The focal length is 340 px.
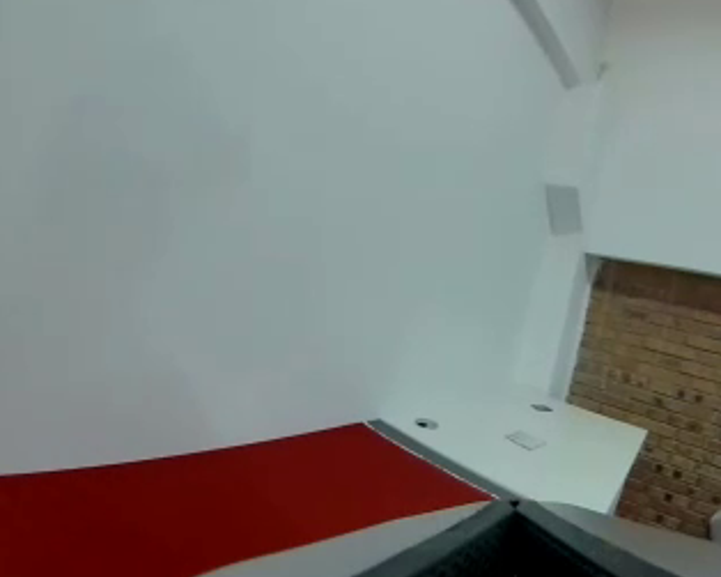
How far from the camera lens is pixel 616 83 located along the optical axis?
4.064 ft

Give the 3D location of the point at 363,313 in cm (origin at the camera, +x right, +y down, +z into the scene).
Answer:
(0.7, 5.9, 85.4)

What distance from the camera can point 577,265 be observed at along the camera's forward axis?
127.3 cm

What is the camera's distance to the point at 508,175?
1.106 meters

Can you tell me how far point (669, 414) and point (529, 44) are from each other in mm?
1631

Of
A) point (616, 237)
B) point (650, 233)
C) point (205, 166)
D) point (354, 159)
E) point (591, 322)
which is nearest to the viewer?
point (205, 166)

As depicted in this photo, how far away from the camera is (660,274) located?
1.126 meters

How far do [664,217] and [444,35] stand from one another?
42.21 inches

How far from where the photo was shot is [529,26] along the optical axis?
40.38 inches

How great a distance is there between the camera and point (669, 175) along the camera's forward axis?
1.019 meters

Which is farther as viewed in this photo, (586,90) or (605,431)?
(586,90)

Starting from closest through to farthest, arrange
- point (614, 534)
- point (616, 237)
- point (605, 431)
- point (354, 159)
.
point (614, 534), point (354, 159), point (605, 431), point (616, 237)

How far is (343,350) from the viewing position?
830 mm

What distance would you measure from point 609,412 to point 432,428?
3.275 ft

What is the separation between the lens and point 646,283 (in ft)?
3.842

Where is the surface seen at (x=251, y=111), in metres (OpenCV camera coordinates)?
(-0.206, -0.306, 0.629)

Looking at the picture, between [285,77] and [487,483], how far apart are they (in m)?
0.886

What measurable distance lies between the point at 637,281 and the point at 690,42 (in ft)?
4.047

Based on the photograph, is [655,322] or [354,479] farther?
[655,322]

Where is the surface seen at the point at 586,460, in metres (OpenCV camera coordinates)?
(0.569, 0.465, 0.710)

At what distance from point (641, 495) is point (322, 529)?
4.924 feet

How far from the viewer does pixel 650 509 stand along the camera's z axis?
976mm

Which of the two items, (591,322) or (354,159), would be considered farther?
(591,322)
